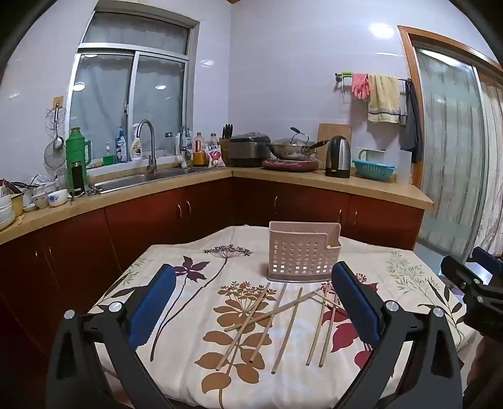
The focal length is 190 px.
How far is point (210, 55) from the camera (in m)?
1.389
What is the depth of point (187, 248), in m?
0.651
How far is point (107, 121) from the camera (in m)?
1.034
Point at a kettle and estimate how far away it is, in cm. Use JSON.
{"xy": [338, 166], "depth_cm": 94.1}
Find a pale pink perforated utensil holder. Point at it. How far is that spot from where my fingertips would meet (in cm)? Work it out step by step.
Where the fingertips would meet: at (252, 261), depth ≈ 13.1 cm
Pale pink perforated utensil holder: at (304, 252), depth ≈ 44.2 cm
Forward = object depth − fingertip depth = 44.2 − 13.1 = 31.1 cm
Right of the fingertips ≈ 12.4 cm
Down from the fingertips ≈ 6.2 cm
Total distance = √(forward² + right² + down²) = √(31.1² + 12.4² + 6.2²) = 34.1 cm
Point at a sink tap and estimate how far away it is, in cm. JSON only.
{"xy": [152, 164], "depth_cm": 115.0}
